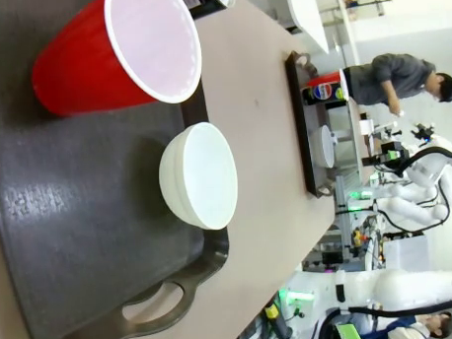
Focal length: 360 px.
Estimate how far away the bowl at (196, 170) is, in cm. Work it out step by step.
Actual size ≈ 10.2 cm
Opposite edges: (198, 123), (198, 226)
Apparent size = 226 - 123 = 103 px
Distance = focal length × actual size / apparent size = 360 × 10.2 / 103 = 35.7 cm
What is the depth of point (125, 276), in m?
0.320
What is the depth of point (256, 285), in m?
0.575
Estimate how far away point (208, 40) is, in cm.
50.6
